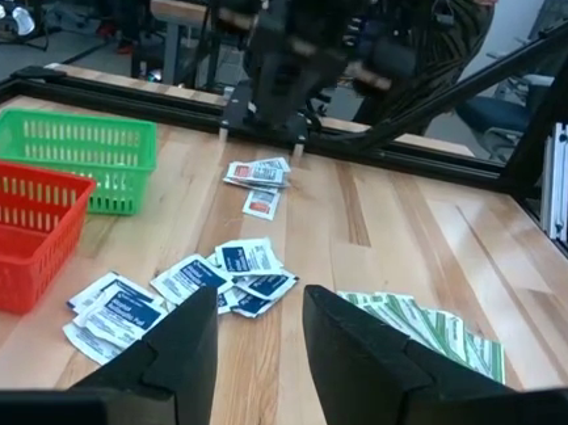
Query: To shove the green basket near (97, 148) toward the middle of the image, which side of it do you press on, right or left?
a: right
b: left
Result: b
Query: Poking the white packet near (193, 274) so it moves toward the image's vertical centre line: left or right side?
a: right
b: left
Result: b
